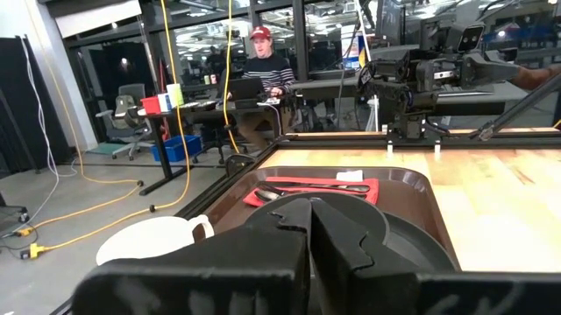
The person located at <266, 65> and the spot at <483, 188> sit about 220 centimetres from each other.
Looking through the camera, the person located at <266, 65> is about 244 centimetres away.
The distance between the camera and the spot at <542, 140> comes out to 62 centimetres.
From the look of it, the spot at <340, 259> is 7 centimetres from the camera.
